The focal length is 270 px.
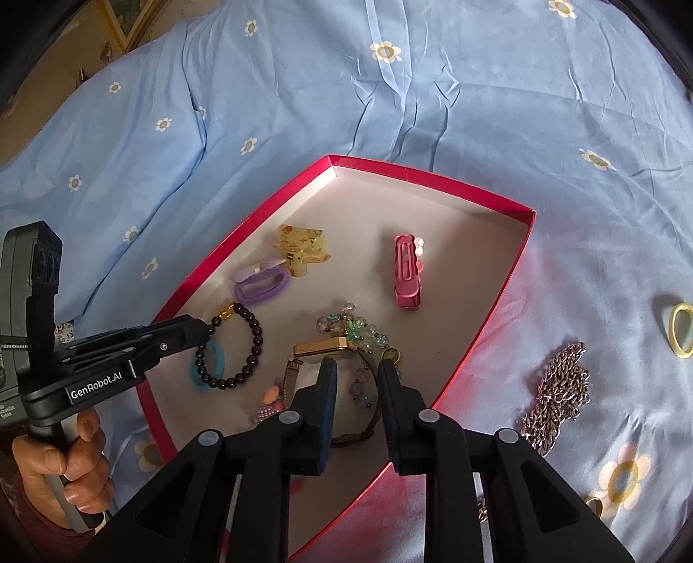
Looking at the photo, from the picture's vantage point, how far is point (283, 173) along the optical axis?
35.2cm

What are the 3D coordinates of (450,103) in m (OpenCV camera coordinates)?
(0.139, -0.272, 0.285)

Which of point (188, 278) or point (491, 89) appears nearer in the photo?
point (188, 278)

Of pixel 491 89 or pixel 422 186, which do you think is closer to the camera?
pixel 422 186

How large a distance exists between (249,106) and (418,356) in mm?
602

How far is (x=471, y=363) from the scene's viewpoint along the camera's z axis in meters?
0.14

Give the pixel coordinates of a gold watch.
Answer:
(320, 348)

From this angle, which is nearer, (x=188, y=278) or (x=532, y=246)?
(x=532, y=246)

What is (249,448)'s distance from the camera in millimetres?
65

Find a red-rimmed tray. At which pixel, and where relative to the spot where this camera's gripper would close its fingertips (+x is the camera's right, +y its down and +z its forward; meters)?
(433,177), offset (0.065, -0.133, 0.065)

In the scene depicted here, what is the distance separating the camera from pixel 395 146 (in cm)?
30.9

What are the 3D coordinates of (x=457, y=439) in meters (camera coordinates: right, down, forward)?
(0.031, 0.043, 0.067)

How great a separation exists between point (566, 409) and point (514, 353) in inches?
1.89

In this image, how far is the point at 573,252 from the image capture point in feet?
0.47

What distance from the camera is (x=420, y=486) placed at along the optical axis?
0.10 m

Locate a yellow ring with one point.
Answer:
(680, 331)

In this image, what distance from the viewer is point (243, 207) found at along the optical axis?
325 mm

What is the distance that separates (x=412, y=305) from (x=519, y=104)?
0.33 metres

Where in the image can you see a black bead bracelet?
[256, 341]

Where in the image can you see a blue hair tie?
(218, 358)

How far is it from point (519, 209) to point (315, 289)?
0.531 feet

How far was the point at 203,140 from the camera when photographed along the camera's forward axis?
551 mm

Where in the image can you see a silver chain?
(558,389)
